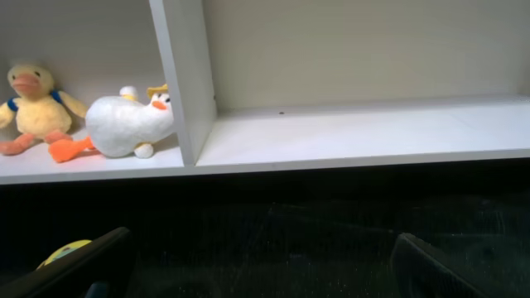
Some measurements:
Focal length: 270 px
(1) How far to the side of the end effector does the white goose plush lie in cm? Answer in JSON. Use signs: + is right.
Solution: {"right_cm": -16.3}
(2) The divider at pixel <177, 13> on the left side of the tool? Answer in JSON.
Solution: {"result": true}
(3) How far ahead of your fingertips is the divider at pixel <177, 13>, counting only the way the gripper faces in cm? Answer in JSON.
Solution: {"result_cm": 25.0}
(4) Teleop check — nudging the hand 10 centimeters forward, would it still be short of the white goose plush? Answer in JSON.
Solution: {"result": true}
